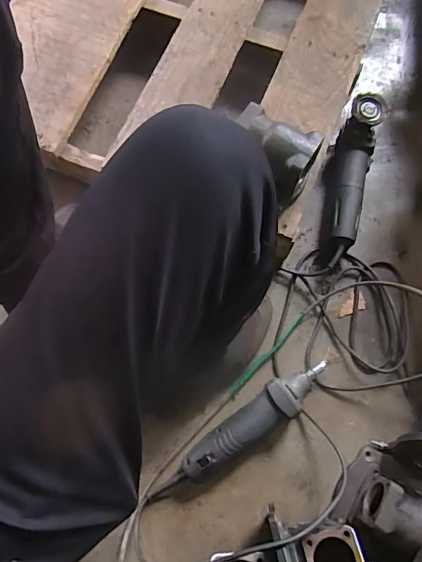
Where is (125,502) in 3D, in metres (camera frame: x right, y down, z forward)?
(-0.067, 0.173, 0.340)

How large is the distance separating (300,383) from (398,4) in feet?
2.782

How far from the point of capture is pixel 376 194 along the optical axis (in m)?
0.826

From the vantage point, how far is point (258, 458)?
69.3 cm

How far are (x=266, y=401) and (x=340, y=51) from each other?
0.623 metres

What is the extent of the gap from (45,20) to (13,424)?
0.802 metres

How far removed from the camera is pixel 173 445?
69.9 cm

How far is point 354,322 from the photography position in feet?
2.516

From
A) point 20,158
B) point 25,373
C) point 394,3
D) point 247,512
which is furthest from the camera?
point 394,3

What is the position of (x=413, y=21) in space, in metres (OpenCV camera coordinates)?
(0.433, -0.553, 0.928)

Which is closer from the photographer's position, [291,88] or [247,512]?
[247,512]

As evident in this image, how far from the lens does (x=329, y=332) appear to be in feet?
2.481

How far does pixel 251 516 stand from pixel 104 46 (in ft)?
2.783

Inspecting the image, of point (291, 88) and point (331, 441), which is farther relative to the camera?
point (291, 88)

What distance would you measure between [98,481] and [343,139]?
721mm

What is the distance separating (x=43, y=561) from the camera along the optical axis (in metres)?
0.321

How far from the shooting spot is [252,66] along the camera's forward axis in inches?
37.12

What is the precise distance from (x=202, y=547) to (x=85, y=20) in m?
0.945

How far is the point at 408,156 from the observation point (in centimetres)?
86.6

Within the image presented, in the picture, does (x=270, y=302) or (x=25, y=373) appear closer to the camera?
(x=25, y=373)

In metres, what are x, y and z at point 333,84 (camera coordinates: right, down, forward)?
(0.215, -0.345, 0.764)

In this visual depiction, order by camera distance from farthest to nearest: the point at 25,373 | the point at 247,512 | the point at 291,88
the point at 291,88 > the point at 247,512 > the point at 25,373

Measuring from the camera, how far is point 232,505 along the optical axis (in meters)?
0.681
